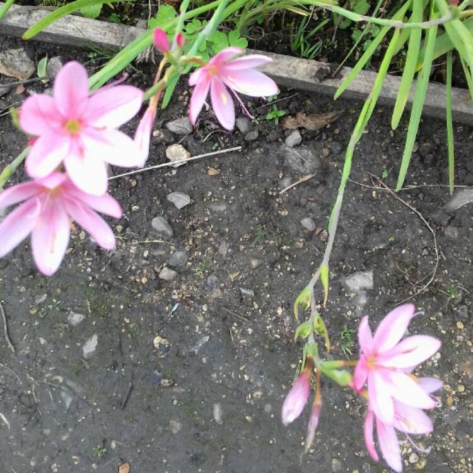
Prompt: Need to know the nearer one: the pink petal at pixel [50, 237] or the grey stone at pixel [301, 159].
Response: the pink petal

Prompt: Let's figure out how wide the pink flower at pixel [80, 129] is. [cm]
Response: 5.0 cm

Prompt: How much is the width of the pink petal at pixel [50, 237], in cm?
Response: 1.6 cm

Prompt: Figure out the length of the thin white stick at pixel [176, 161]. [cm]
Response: 9.4 cm

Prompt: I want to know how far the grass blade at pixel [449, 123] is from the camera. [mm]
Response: 460 mm

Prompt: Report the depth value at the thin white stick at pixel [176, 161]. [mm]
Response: 515 mm

